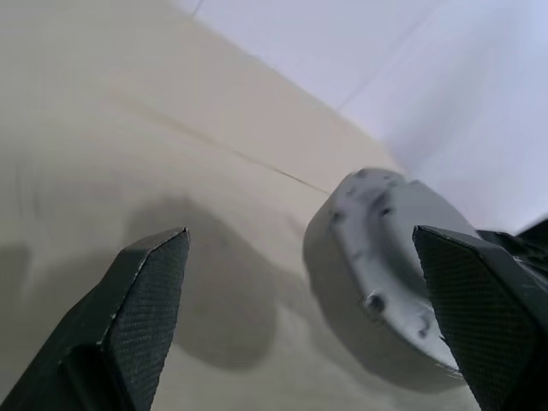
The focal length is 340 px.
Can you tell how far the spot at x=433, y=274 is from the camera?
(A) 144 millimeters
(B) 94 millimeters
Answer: (B)
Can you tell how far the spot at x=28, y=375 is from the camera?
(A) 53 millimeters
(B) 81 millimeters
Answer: (A)
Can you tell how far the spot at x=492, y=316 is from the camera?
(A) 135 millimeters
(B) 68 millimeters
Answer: (B)
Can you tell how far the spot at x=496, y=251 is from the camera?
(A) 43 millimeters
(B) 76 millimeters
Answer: (B)
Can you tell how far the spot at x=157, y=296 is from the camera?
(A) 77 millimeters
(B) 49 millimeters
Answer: (A)
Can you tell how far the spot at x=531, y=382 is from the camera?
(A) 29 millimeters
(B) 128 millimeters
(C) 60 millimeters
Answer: (C)
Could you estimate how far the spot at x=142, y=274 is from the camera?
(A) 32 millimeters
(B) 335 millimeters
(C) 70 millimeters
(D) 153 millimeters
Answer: (C)
